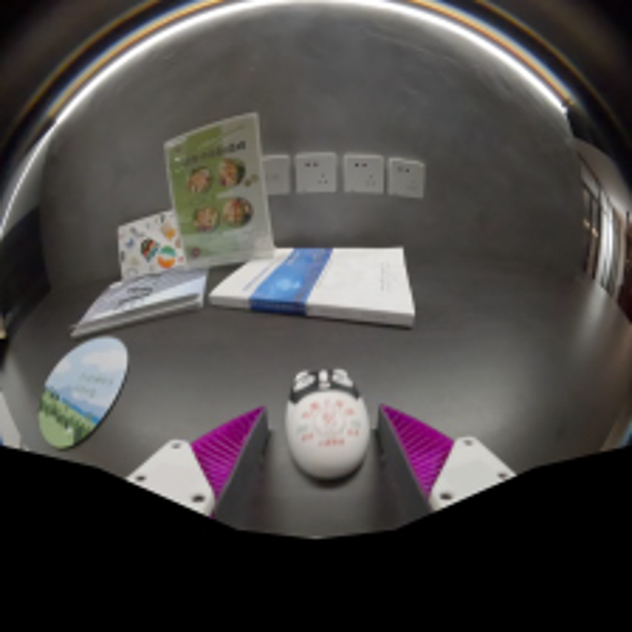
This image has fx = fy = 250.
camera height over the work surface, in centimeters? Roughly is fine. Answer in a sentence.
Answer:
The lens's height over the work surface is 18 cm.
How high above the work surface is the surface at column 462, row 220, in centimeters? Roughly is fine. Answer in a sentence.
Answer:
The surface at column 462, row 220 is 10 cm above the work surface.
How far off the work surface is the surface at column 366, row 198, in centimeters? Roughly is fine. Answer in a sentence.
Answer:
Relative to the work surface, the height of the surface at column 366, row 198 is 13 cm.
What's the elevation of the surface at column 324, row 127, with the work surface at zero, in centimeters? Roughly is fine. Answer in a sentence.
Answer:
The surface at column 324, row 127 is 30 cm above the work surface.
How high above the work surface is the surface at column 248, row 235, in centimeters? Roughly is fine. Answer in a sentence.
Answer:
Relative to the work surface, the height of the surface at column 248, row 235 is 7 cm.
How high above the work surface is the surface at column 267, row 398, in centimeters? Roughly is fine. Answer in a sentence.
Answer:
Measured up from the work surface, the surface at column 267, row 398 is at 0 cm.
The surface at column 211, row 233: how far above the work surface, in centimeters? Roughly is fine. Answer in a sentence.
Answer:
Relative to the work surface, the height of the surface at column 211, row 233 is 9 cm.
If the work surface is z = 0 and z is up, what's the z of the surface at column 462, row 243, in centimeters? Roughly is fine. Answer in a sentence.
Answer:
The surface at column 462, row 243 is 4 cm above the work surface.
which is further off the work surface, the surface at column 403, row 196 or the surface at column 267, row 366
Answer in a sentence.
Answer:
Of the surface at column 403, row 196 and the surface at column 267, row 366, the surface at column 403, row 196 is higher.
